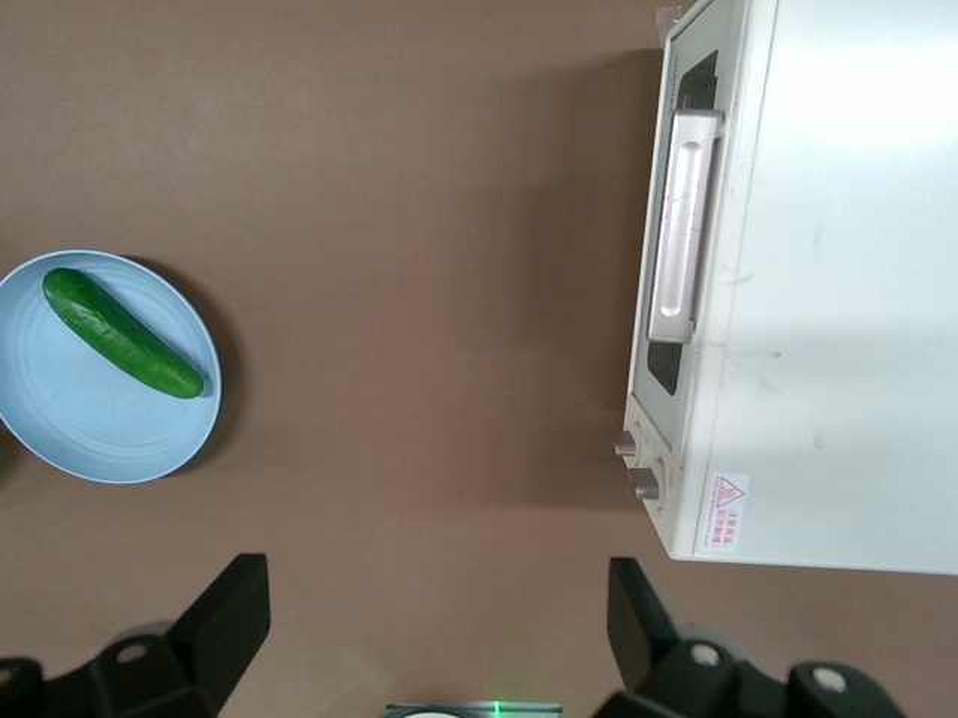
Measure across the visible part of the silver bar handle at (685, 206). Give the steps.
Real span ~ 13.2 cm
Edge pixels: (667, 342), (698, 110)
Apparent span = sqrt((698 - 667)**2 + (342 - 110)**2) = 234 px
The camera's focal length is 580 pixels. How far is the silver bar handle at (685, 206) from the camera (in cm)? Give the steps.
Depth = focal length * real span / apparent span = 580 * 13.2 / 234 = 32.7 cm
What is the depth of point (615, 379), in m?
0.558
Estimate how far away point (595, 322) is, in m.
0.544
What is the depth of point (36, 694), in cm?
9.1
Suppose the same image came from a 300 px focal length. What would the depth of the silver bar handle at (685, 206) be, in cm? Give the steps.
Depth = focal length * real span / apparent span = 300 * 13.2 / 234 = 16.9 cm
